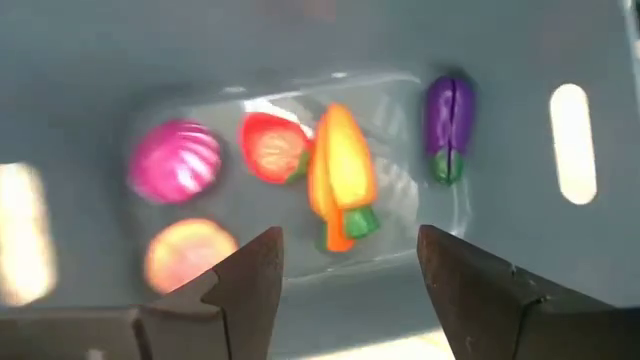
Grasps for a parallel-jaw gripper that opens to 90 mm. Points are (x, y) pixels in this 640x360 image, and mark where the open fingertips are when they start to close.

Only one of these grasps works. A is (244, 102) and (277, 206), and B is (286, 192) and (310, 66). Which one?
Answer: A

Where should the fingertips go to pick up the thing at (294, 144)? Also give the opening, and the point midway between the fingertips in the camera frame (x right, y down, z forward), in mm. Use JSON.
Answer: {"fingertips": [[251, 187], [375, 168]], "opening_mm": 88, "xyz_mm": [-5, -3, 228]}

